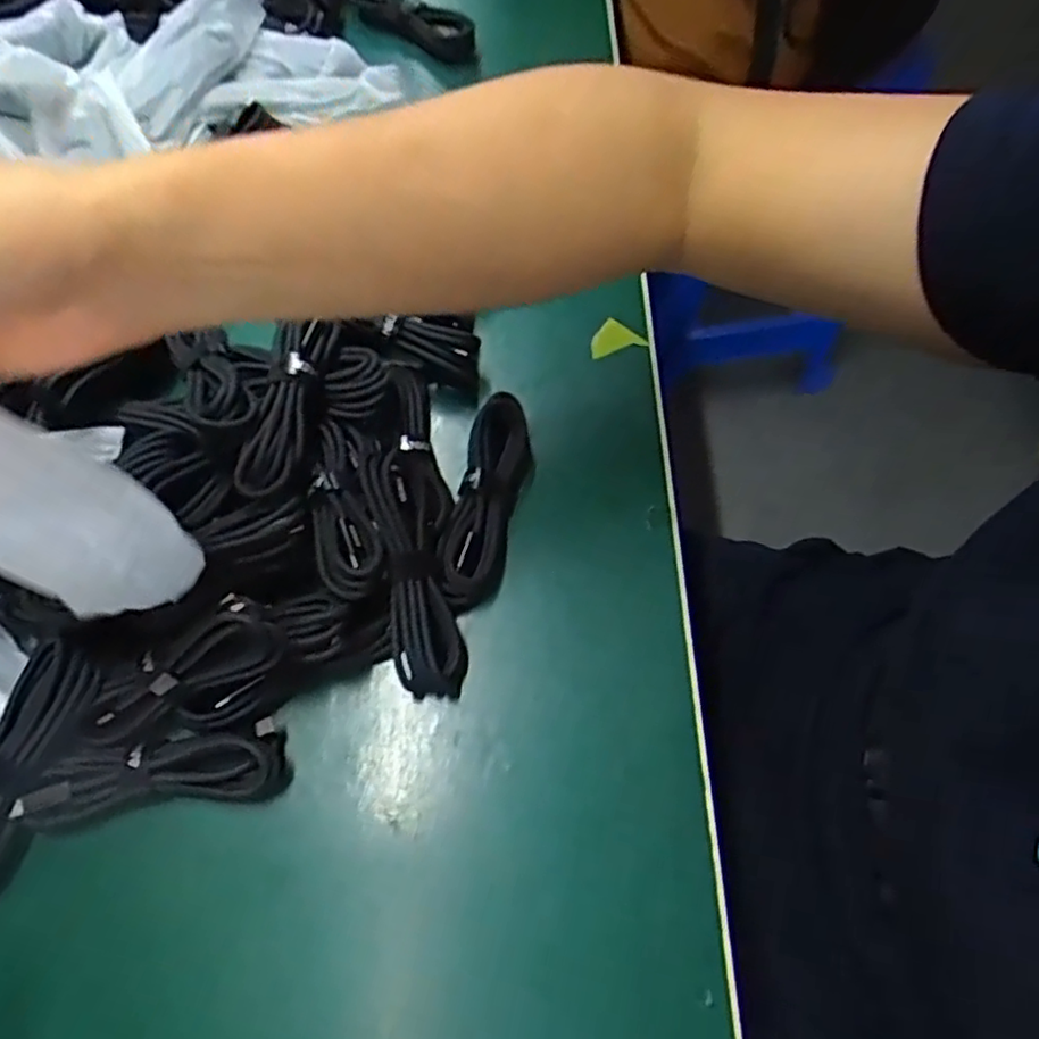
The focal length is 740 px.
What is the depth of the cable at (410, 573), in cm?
34.5
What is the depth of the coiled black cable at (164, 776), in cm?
31.9
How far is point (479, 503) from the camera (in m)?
0.364
